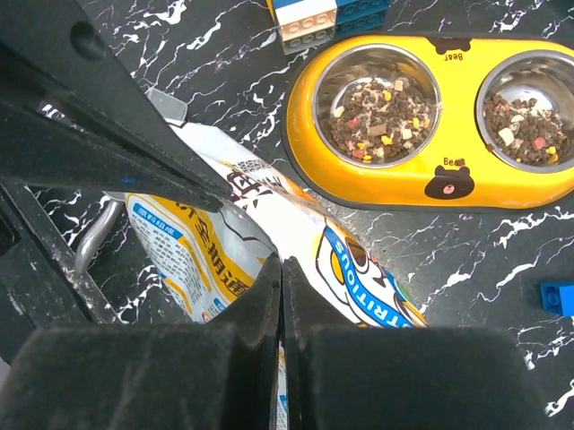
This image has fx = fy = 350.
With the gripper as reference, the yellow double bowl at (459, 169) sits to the right.
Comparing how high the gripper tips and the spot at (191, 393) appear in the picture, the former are higher.
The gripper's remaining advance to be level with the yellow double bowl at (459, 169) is 0.200 meters.
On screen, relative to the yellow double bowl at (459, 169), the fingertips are lower.
